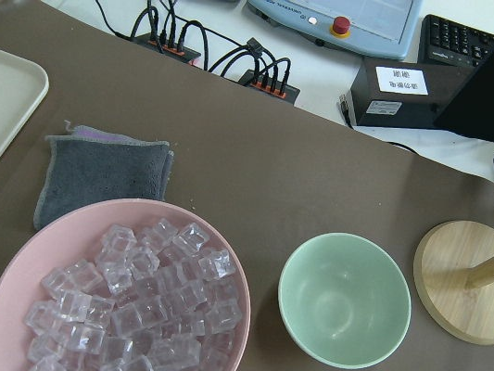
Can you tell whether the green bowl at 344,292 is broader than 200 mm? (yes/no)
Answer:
No.
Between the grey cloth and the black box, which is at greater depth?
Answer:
The black box.
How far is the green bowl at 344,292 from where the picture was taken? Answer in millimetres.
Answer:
Around 465 mm.
